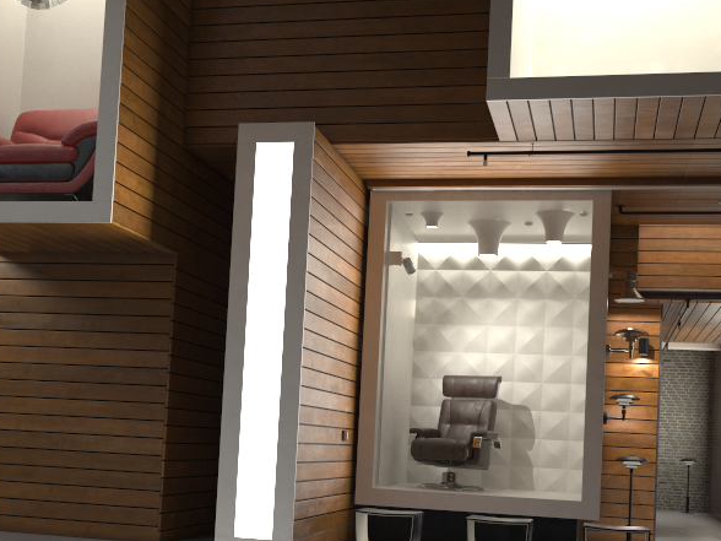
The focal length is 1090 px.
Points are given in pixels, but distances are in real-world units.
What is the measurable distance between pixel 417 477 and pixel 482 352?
1.39 m

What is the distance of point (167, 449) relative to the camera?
819 centimetres

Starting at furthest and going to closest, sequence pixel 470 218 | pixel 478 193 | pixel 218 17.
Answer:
pixel 470 218 > pixel 478 193 > pixel 218 17

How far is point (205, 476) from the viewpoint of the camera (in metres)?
8.99

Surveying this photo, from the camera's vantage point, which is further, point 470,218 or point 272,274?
point 470,218

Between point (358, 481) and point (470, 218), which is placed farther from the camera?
point (470, 218)

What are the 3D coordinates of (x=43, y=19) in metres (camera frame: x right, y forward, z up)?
(-2.58, 9.01, 2.03)

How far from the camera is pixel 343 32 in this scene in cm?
837

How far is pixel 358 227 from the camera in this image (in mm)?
9196

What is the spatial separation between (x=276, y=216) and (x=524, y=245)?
376 cm

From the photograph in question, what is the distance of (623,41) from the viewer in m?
8.70

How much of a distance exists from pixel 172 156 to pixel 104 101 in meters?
0.97

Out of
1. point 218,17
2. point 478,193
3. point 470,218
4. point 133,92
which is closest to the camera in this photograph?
point 133,92

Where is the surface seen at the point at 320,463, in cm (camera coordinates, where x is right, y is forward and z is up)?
(-30, 807, -145)

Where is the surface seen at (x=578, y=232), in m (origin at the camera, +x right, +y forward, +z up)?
(2.05, 10.35, 0.35)

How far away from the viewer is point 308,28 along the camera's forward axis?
8.44 m

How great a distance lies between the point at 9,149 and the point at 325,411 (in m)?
2.96

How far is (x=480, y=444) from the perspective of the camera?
952 cm

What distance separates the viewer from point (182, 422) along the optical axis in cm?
849

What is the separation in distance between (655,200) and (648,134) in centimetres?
203

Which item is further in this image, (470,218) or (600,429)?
(470,218)

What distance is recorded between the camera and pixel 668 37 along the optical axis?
863 cm

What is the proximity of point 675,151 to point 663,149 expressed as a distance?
77 millimetres
